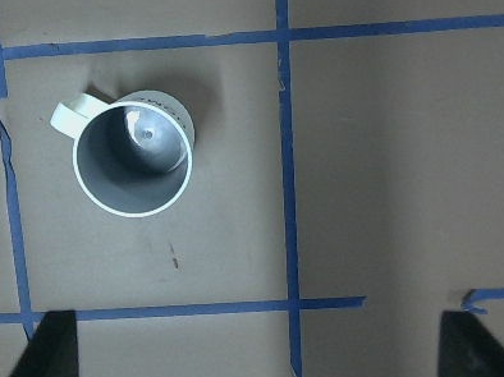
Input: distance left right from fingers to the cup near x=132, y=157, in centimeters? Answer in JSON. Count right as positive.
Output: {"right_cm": -8.1}
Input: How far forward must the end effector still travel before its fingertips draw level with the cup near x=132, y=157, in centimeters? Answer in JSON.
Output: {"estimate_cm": 35.2}
